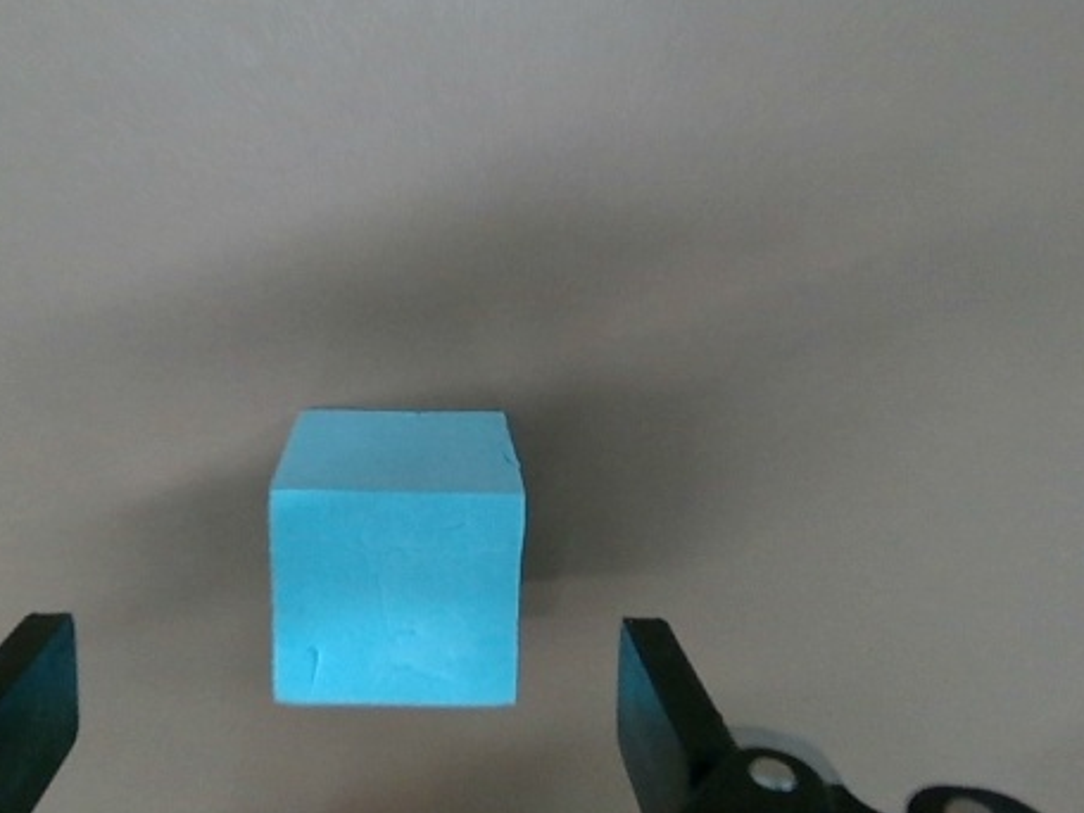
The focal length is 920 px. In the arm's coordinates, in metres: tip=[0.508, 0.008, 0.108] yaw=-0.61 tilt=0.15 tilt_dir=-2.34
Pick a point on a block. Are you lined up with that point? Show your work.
Block: pixel (393, 505)
Spot straight below the gripper: (369, 513)
Gap right in the image ≈ 0.006 m
Gap up in the image ≈ 0.002 m
Image right, in the arm's axes = (cos(yaw), sin(yaw)) = (cos(-0.61), sin(-0.61)) = (0.820, -0.573)
Image up, in the arm's axes = (-sin(yaw), cos(yaw)) = (0.573, 0.820)
Move = gap right × image right + gap up × image up = 0.006 × (0.820, -0.573) + 0.002 × (0.573, 0.820) = (0.006, -0.002) m
New position = tip + move = (0.508, 0.008) + (0.006, -0.002) = (0.514, 0.006) m
Distance to move = √(0.006² + (-0.002)²) = 0.006 m
Lined up (within 0.02 m)? 0.006 < 0.02, so yes
